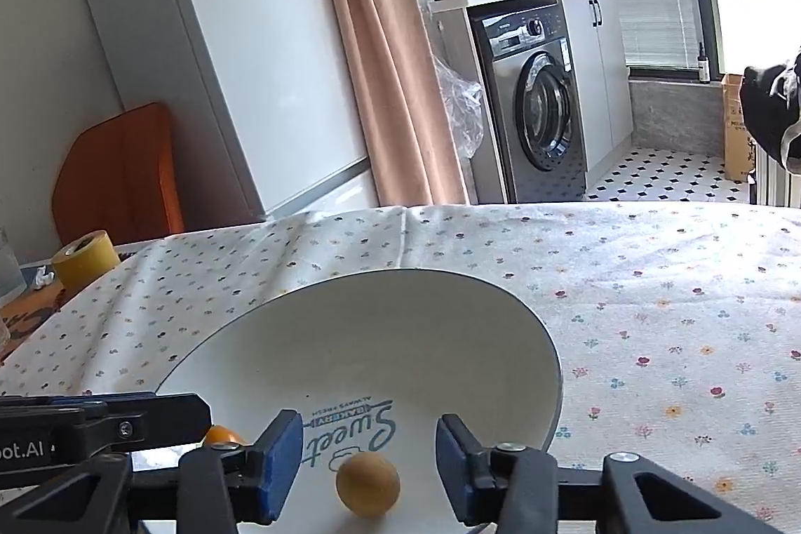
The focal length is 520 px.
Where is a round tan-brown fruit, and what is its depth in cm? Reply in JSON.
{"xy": [367, 484], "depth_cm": 19.5}
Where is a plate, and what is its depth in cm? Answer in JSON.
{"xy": [422, 326], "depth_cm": 28.9}
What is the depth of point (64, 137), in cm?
119.3
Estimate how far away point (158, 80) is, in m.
1.07
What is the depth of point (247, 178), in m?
1.04
